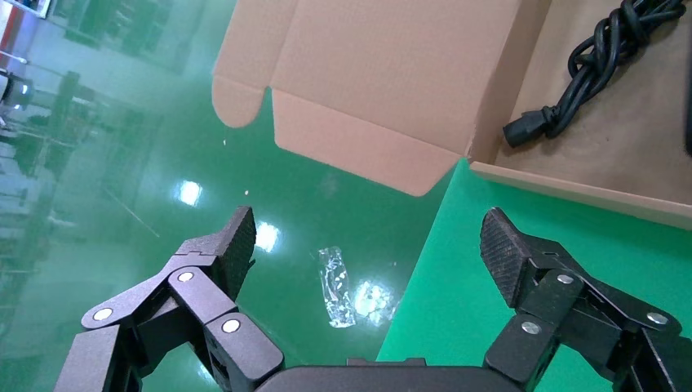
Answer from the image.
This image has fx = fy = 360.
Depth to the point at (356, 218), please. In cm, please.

About 44.2cm.

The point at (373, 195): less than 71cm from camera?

Yes

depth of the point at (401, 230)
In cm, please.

It's roughly 40.0cm from the lens.

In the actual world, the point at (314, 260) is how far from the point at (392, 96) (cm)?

About 24.9cm.

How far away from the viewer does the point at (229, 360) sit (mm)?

Roughly 77mm from the viewpoint.

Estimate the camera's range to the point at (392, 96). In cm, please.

30.9cm or so.

